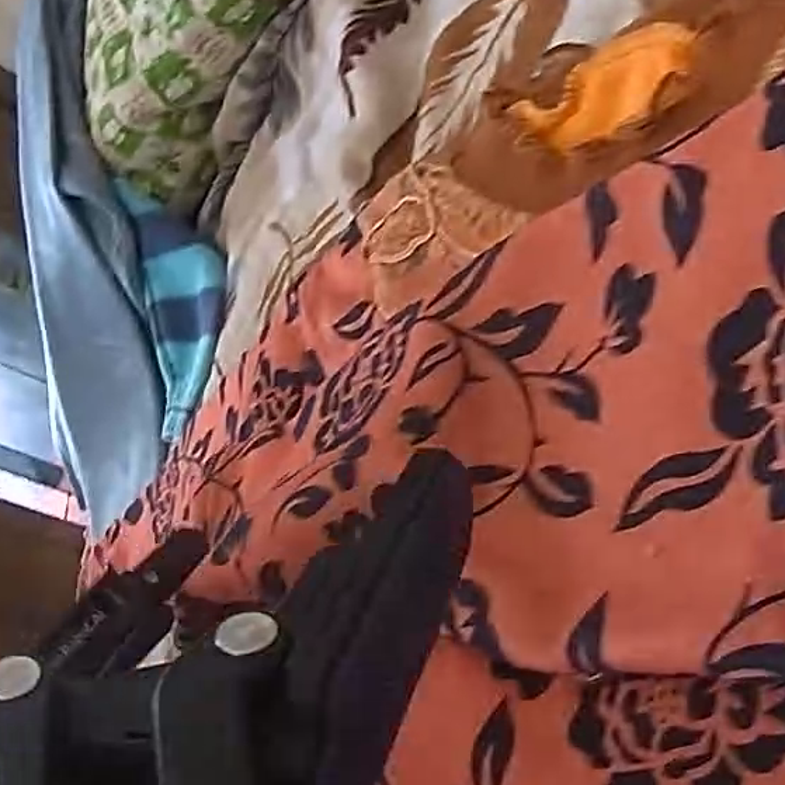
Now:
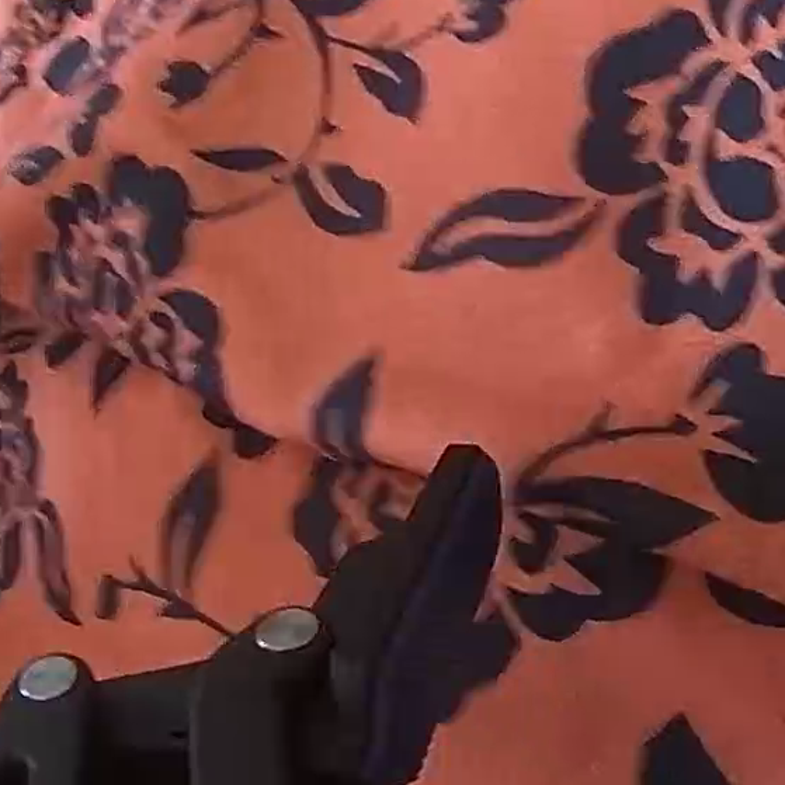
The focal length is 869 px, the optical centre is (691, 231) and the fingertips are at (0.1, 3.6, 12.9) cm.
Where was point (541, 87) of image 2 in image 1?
[679, 374]
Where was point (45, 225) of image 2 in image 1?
[325, 545]
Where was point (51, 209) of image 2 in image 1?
[328, 533]
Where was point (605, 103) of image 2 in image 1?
[724, 373]
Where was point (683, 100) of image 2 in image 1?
[771, 354]
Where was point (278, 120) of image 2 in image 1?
[501, 442]
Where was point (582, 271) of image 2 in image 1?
[732, 499]
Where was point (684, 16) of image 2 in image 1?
[760, 292]
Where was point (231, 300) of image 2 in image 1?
[491, 578]
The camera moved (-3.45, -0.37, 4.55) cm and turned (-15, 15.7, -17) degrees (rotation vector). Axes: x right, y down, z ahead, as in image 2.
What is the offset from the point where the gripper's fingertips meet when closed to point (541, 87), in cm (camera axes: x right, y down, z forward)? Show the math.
In image 1: (679, 374)
Lens distortion: small
Corrected for the turn = (679, 374) rotated by (15, -15.7, 17) degrees = (428, 101)
Parallax in x = 428 - 541 = -113 px
Pixels from centre = 428 - 691 = -263 px
Depth = (focal length · move right - pixels from centre · move ahead) / parallax = (869 · (-3.45) - (-263) · 4.55) / (-113) = (-2998.05 - (-1196.65)) / (-113) = -1801.4 / (-113) = 15.9 cm
Right of the camera = (x - centre x) · depth / focal length = (541 - 691) · 15.9 / 869 = -2.7 cm
Down from the camera = (y - centre y) · depth / focal length = (87 - 231) · 15.9 / 869 = -2.6 cm
Offset = (right, down, depth) - fingertips = (-2.7, -2.6, 15.9) - (0.1, 3.6, 12.9) = (-2.8, -6.2, 3.0) cm
Between the fingers? no
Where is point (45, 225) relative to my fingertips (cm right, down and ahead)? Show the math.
In image 1: (325, 545)
Lens distortion: too large to triangulate
Depth by eye ≈ 18.9 cm
Right of the camera ≈ -17.7 cm
Down from the camera ≈ -0.2 cm
Offset = (right, down, depth) - fingertips = (-17.7, -0.2, 18.9) - (0.1, 3.6, 12.9) = (-17.8, -3.8, 6.0) cm
Between the fingers? no
